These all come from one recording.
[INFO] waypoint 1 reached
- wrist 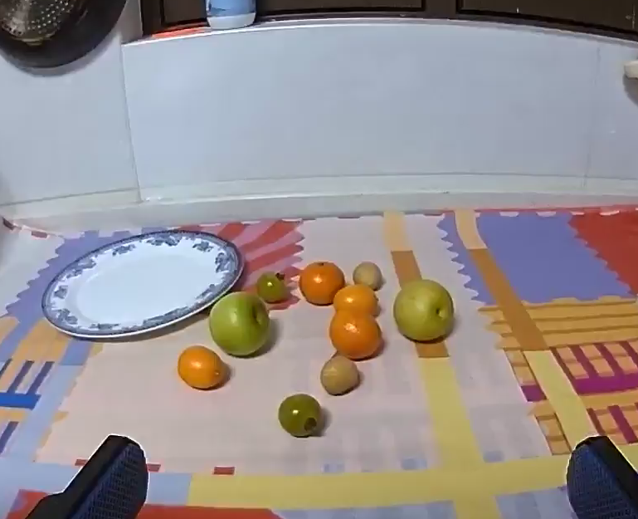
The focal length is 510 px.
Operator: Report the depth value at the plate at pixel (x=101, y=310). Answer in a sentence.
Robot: From where the picture was taken, the plate at pixel (x=101, y=310) is about 47.5 centimeters away.
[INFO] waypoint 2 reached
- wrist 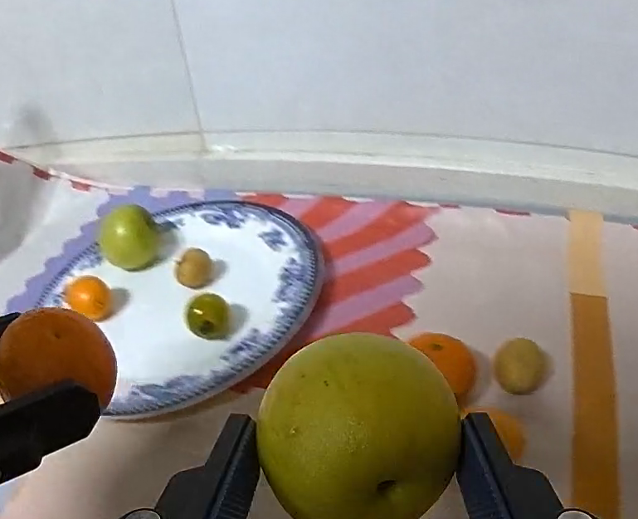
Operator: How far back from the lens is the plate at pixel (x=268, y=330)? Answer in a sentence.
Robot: From the lens, the plate at pixel (x=268, y=330) is about 29.4 centimeters away.
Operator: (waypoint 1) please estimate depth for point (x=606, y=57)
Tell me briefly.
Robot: Looking through the camera, point (x=606, y=57) is about 53.1 centimeters away.
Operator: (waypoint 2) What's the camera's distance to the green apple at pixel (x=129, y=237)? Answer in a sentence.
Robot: In camera coordinates, the green apple at pixel (x=129, y=237) has a depth of 36.1 centimeters.
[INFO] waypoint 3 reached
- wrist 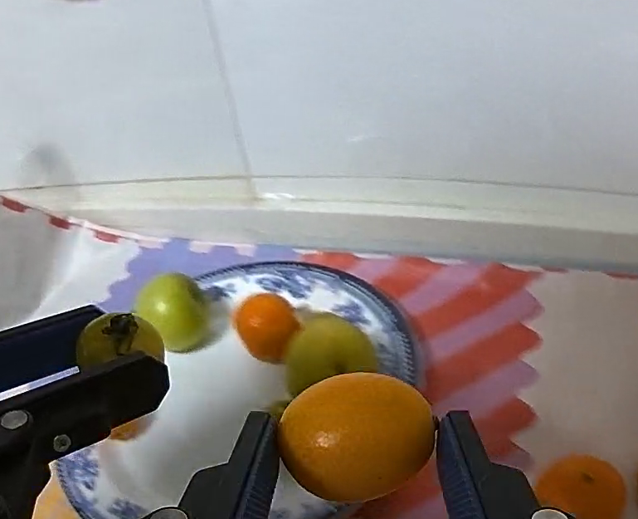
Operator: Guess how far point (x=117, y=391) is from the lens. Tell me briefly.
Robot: The distance from the camera to point (x=117, y=391) is 13.0 centimeters.
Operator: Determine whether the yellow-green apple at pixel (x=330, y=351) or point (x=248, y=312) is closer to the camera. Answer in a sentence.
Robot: Between the yellow-green apple at pixel (x=330, y=351) and point (x=248, y=312), the one more in the foreground is the yellow-green apple at pixel (x=330, y=351).
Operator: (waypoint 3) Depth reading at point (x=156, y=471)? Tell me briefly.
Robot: Point (x=156, y=471) lies at roughly 24.5 centimeters from the camera.
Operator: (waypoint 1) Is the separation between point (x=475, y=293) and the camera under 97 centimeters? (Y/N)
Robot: Y
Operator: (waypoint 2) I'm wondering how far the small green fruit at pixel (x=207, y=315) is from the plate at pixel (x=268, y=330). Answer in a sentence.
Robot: The direct distance between the plate at pixel (x=268, y=330) and the small green fruit at pixel (x=207, y=315) works out to 3.7 centimeters.
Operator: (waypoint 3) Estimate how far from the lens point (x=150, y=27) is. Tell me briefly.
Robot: In camera coordinates, point (x=150, y=27) has a depth of 32.7 centimeters.
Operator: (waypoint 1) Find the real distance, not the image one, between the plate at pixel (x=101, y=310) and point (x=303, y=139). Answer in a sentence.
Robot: The direct distance between the plate at pixel (x=101, y=310) and point (x=303, y=139) works out to 30.0 centimeters.
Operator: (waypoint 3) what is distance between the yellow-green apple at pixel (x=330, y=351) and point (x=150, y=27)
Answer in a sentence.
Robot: The distance separating the yellow-green apple at pixel (x=330, y=351) and point (x=150, y=27) is roughly 26.1 centimeters.
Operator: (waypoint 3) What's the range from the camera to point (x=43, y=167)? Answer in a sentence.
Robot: The estimated depth of point (x=43, y=167) from the camera is 46.3 centimeters.
